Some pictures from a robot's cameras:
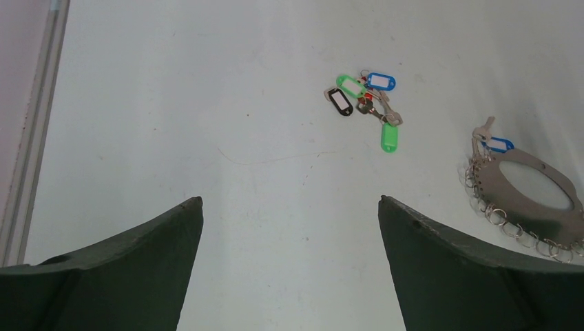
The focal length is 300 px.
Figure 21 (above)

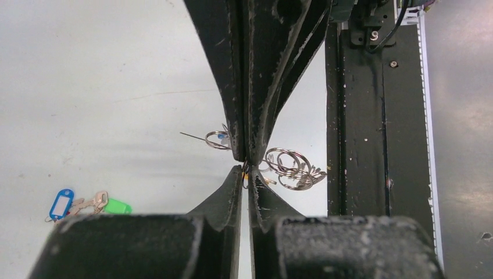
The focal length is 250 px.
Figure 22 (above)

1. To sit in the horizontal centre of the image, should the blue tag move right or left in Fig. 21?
left
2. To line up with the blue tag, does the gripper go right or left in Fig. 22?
left
